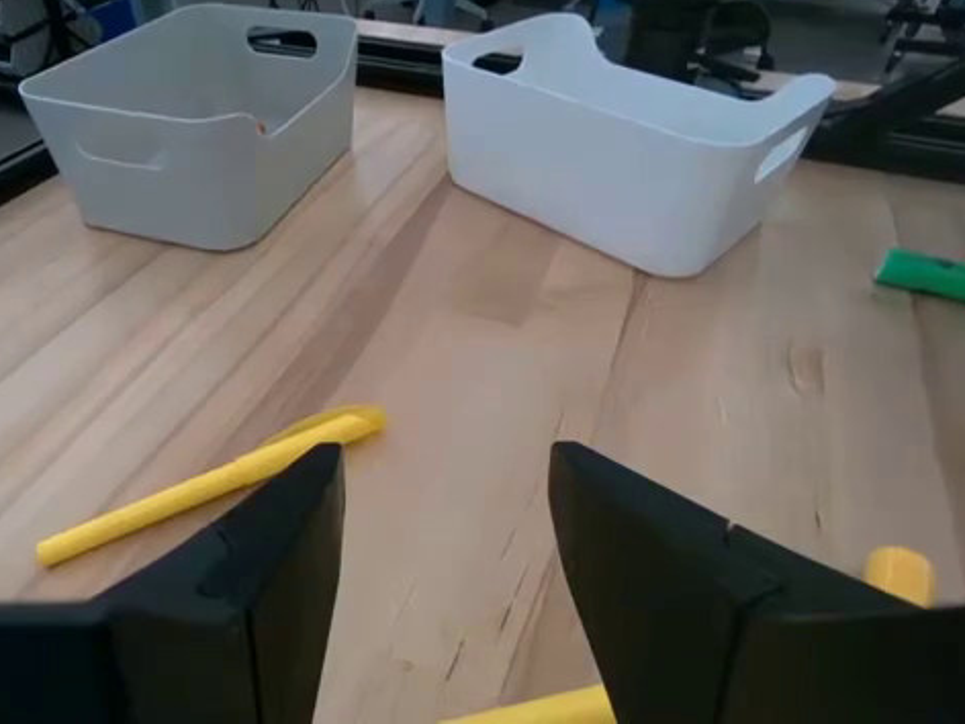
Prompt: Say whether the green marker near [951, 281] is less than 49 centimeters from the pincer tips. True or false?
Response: True

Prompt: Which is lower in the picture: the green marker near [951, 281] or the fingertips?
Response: The fingertips are lower in the picture.

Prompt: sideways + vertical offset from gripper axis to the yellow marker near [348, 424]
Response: It's 1.1 inches left and 2.4 inches down.

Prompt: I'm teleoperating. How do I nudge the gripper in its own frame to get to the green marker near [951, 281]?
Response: You'd move 11.1 inches right, 0.8 inches down and 9.5 inches forward.

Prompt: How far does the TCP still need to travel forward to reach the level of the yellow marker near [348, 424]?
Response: About 5.9 inches along the axis.

